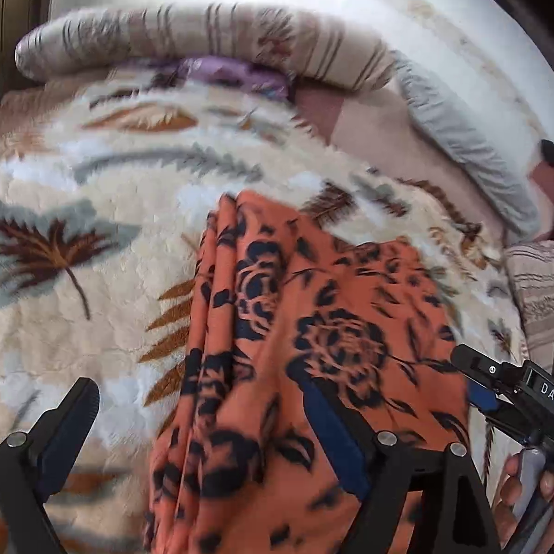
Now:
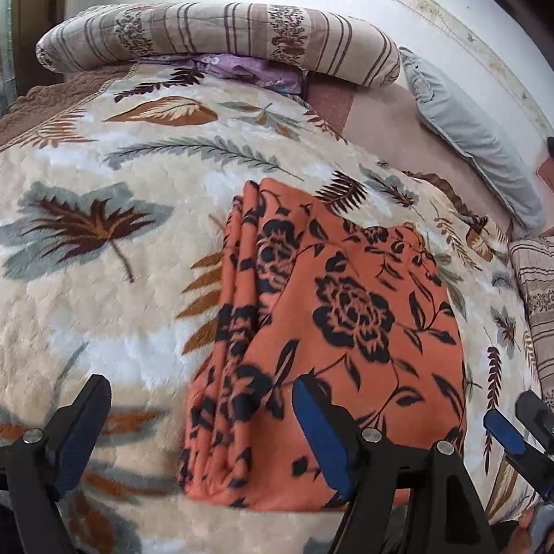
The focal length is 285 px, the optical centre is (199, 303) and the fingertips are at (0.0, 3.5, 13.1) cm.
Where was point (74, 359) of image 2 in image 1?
[24, 410]
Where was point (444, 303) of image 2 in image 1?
[443, 327]
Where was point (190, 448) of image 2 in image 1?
[154, 513]
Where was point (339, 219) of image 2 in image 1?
[328, 236]
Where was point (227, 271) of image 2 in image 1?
[197, 304]
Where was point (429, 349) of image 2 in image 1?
[427, 382]
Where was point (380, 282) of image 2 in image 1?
[373, 309]
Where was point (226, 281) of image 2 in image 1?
[196, 317]
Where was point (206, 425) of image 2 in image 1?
[168, 495]
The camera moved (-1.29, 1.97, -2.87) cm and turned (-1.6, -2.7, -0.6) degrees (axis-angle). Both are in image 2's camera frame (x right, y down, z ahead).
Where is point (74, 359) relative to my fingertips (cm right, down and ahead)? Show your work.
In image 1: (24, 410)
Lens distortion: too large to triangulate
Depth ≈ 16.6 cm
Right of the camera ≈ -7.9 cm
Down from the camera ≈ 3.6 cm
Offset = (right, down, depth) - fingertips = (-7.9, 3.6, 16.6) - (0.0, 3.5, 13.1) = (-7.9, 0.1, 3.5) cm
Between the fingers? no
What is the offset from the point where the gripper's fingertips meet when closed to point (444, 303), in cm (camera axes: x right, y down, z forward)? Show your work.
In image 1: (443, 327)
Lens distortion: too large to triangulate
Depth ≈ 19.7 cm
Right of the camera ≈ 23.4 cm
Down from the camera ≈ 0.0 cm
Offset = (right, down, depth) - fingertips = (23.4, 0.0, 19.7) - (0.0, 3.5, 13.1) = (23.4, -3.5, 6.6) cm
Between the fingers? no
